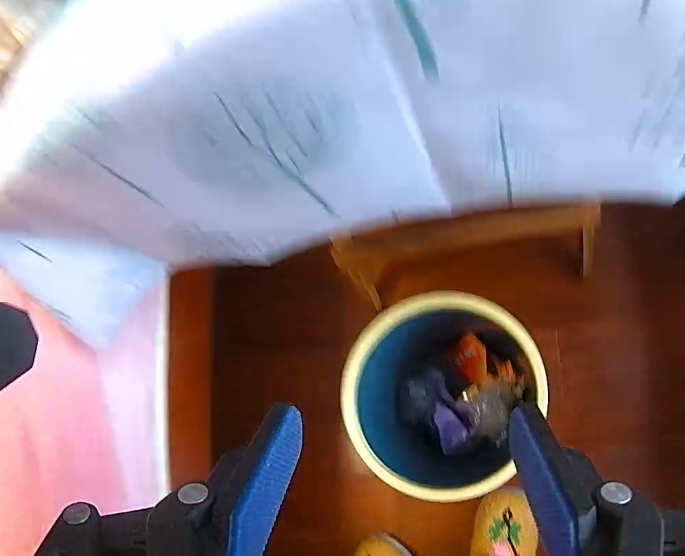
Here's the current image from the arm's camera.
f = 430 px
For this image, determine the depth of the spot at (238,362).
86.6 centimeters
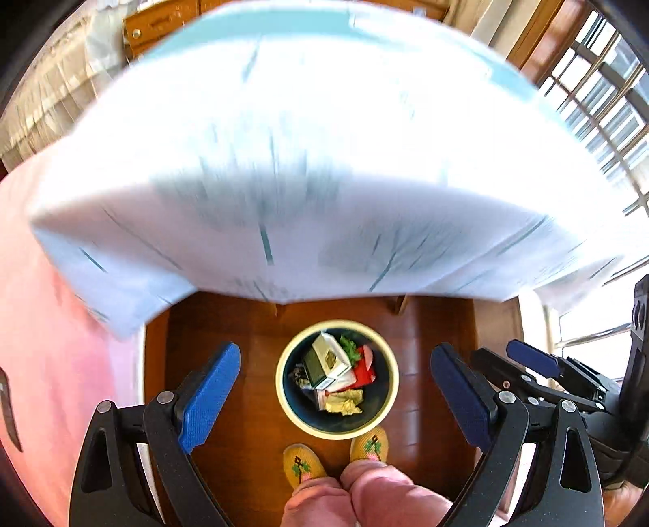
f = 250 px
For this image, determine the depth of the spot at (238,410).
61.6 centimeters
